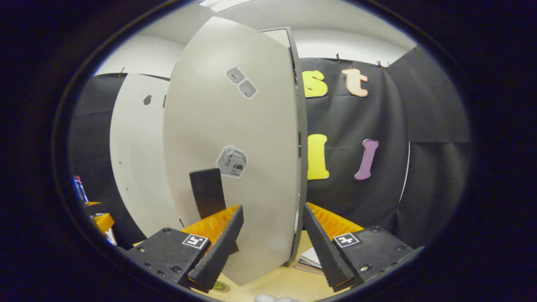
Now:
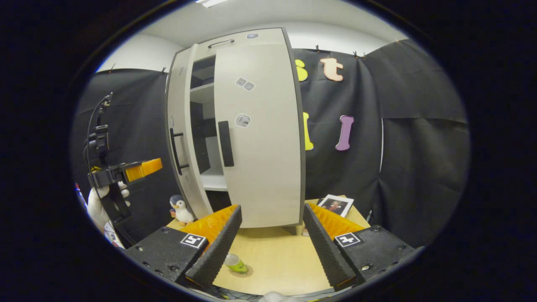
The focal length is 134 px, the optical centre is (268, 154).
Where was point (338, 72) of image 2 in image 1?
[362, 85]
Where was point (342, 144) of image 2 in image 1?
[363, 173]
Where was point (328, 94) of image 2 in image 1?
[351, 113]
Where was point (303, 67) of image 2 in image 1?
[322, 79]
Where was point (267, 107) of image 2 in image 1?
[258, 143]
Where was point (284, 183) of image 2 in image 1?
[276, 232]
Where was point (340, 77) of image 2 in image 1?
[365, 92]
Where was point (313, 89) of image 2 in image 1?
[333, 107]
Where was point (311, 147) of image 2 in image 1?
[326, 175]
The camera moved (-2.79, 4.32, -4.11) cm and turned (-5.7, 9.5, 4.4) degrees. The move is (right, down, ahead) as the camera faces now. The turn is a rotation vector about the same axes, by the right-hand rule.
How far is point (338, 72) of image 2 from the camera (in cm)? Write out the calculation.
Same point in image 1: (362, 85)
Lens distortion: too large to triangulate
Estimated depth ≈ 31.9 cm
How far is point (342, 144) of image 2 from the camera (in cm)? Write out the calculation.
Same point in image 1: (363, 173)
Lens distortion: too large to triangulate
Estimated depth ≈ 37.1 cm
